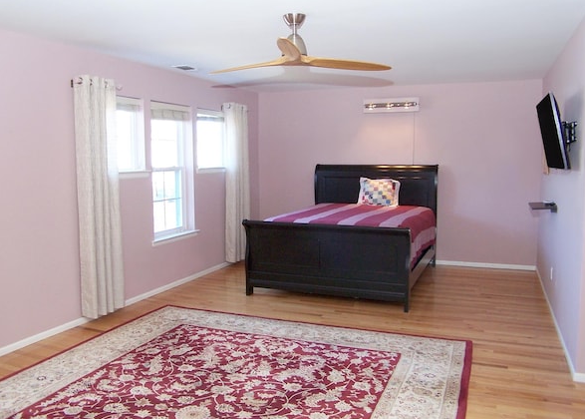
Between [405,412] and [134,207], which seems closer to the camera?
[405,412]

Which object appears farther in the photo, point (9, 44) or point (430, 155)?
point (430, 155)

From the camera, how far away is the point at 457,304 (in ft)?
15.3

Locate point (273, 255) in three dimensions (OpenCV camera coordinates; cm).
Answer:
(-19, 47, 489)

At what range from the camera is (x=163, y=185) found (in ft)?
17.6

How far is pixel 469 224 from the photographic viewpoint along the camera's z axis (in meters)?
6.20

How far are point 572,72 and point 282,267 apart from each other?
118 inches

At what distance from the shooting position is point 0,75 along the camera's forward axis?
346 centimetres

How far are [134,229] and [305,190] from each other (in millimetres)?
2877

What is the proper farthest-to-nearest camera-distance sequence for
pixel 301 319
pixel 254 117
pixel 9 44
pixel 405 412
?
pixel 254 117, pixel 301 319, pixel 9 44, pixel 405 412

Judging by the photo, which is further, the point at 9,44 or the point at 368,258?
the point at 368,258

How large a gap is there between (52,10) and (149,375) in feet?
7.88

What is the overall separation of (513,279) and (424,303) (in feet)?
5.14

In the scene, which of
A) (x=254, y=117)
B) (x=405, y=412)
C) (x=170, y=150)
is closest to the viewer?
(x=405, y=412)

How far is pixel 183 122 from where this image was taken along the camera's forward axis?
218 inches

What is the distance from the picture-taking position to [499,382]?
3.05 metres

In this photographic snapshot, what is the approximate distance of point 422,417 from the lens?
2.65 meters

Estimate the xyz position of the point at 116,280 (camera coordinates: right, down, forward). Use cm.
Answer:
(-157, 64, 437)

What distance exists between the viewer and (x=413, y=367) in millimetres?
3268

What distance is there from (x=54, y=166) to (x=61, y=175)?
0.10 m

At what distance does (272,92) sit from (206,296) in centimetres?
328

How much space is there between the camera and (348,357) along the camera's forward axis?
3.44 m

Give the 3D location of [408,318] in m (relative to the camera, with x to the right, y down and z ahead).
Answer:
(1.02, 0.96, 4.27)
